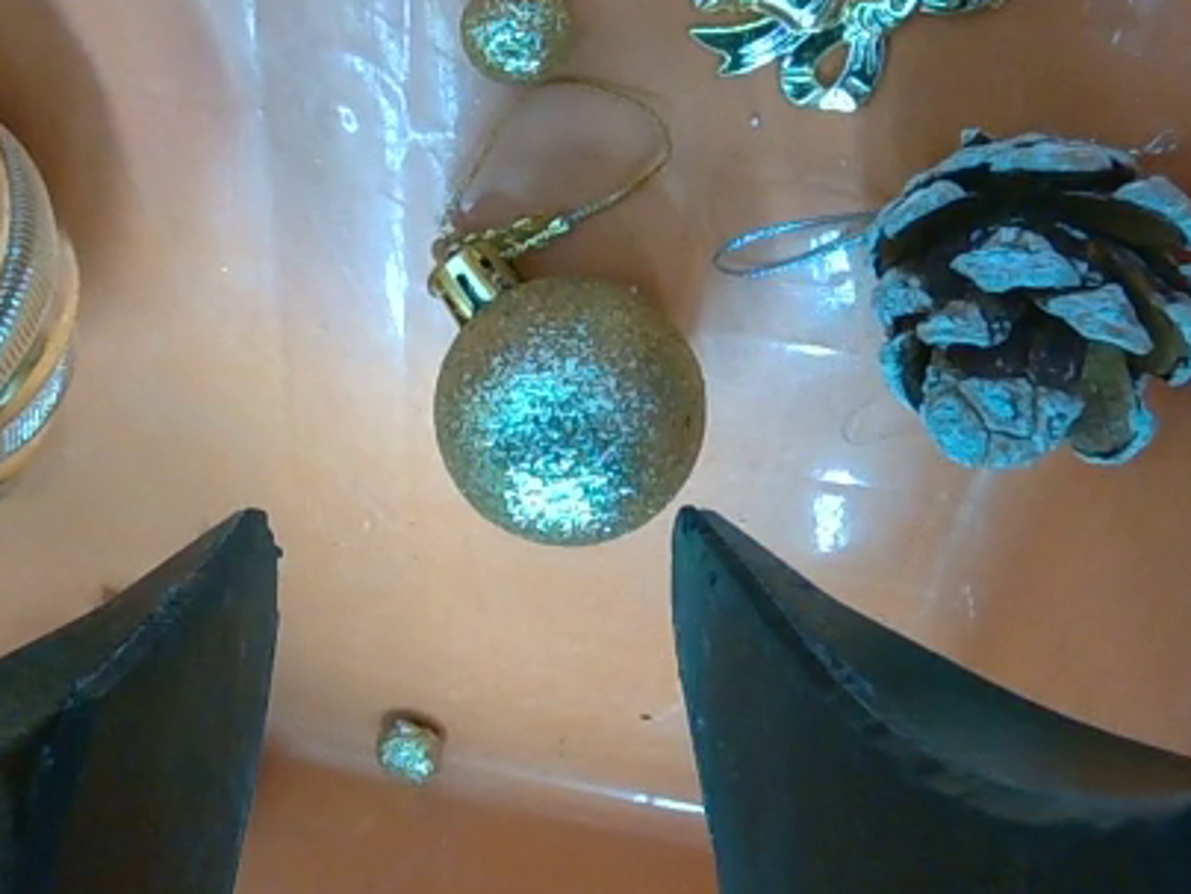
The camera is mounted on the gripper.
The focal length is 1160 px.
Starting from the middle of the photo, should the arm slide left or right to touch the pinecone ornament?
Answer:
Right
If the pinecone ornament were pushed to the right in the image, would it end up nearer the photo's centre?
Answer:
No
